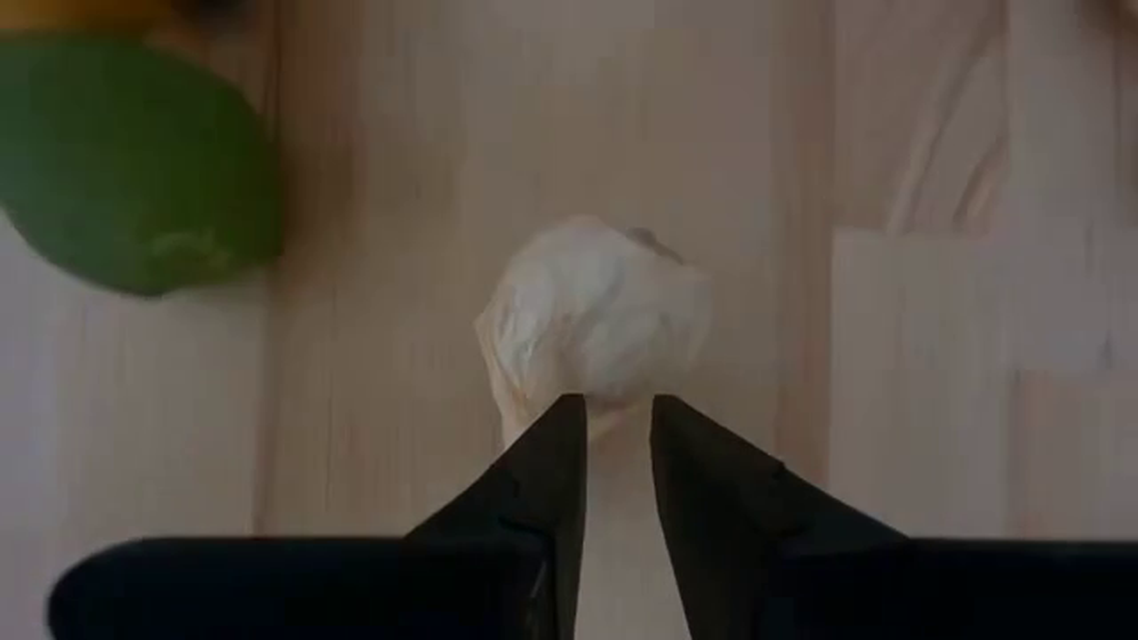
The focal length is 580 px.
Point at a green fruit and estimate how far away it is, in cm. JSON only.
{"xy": [134, 164], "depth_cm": 10.4}
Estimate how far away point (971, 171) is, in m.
0.15
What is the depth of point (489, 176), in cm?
14.4
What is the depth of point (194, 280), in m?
0.12
